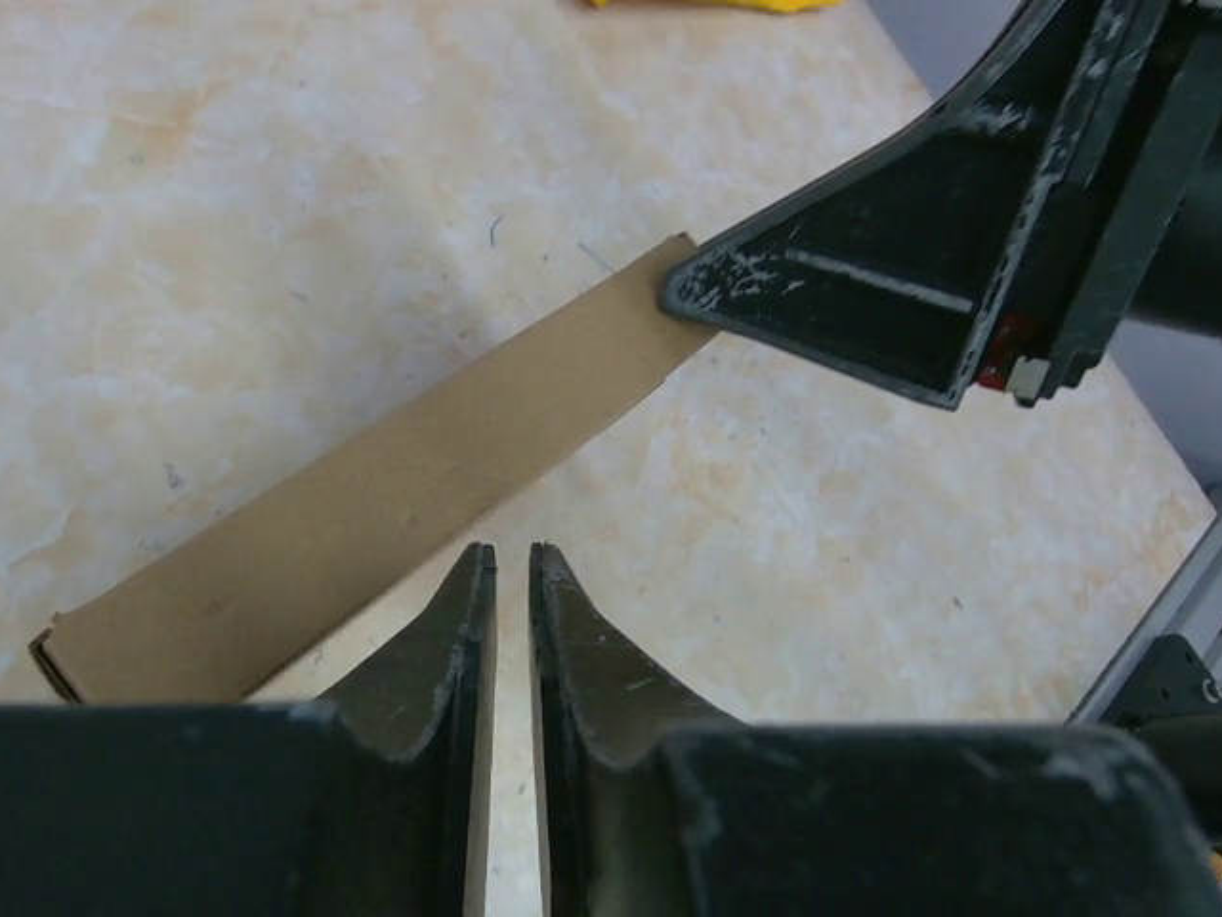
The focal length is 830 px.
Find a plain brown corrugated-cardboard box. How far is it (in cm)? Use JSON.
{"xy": [214, 616], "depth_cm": 15.4}
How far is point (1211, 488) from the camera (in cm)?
61.1
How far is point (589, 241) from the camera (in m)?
0.412
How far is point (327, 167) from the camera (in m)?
0.362
